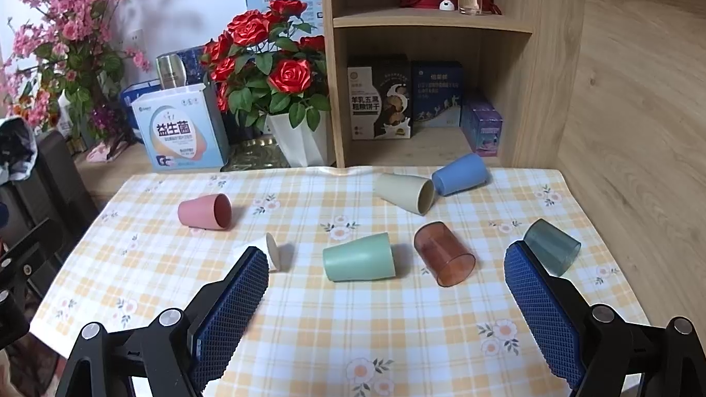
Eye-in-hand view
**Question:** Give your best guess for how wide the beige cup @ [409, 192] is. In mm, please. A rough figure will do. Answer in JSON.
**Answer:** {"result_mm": 64}

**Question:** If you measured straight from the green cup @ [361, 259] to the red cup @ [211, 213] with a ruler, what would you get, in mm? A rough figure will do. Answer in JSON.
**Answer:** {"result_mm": 310}

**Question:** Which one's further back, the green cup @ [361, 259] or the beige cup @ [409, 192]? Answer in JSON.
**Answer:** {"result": "beige cup"}

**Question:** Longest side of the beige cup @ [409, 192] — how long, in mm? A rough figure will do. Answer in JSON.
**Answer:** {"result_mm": 125}

